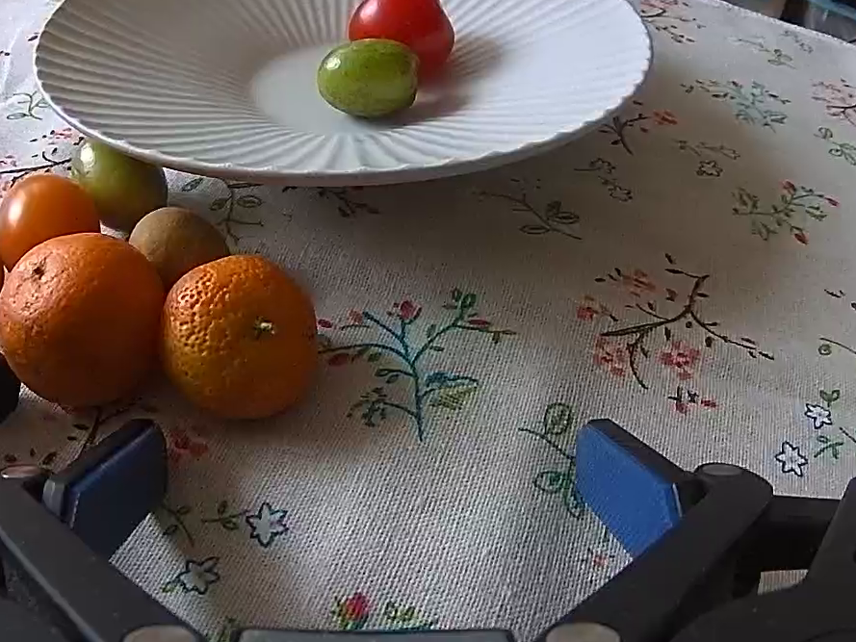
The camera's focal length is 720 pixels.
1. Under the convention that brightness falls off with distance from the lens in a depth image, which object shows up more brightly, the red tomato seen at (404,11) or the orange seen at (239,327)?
the orange
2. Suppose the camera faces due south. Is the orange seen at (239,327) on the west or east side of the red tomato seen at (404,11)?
east
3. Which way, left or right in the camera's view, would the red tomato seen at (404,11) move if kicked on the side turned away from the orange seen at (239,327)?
left
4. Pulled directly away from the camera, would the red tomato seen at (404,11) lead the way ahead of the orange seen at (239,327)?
yes
